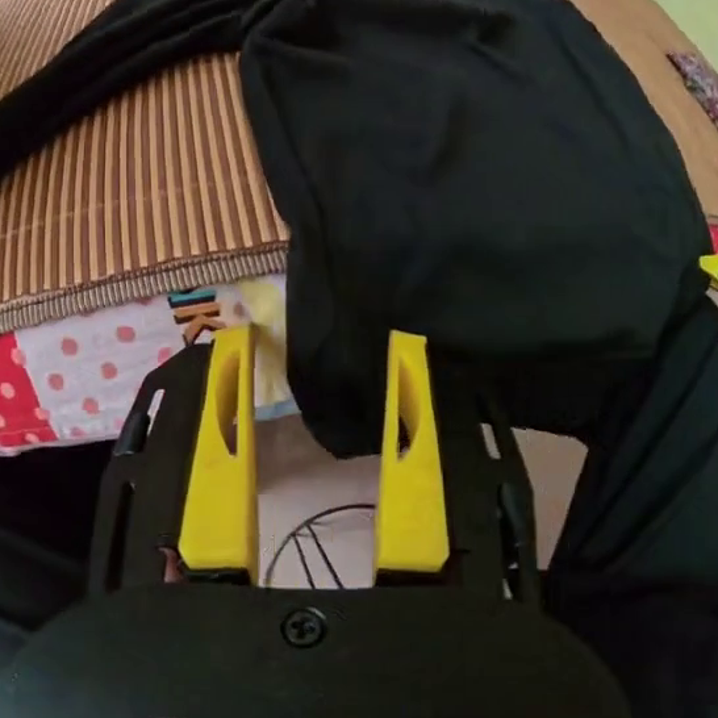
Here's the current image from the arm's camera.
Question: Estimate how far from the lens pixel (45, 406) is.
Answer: 0.149 meters.

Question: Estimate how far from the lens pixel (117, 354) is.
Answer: 0.154 meters.

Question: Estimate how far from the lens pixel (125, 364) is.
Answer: 0.158 meters.

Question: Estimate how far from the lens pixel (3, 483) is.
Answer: 0.163 meters.

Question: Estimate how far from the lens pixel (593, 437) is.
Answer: 0.389 meters.

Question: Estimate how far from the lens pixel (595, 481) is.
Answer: 0.335 meters.

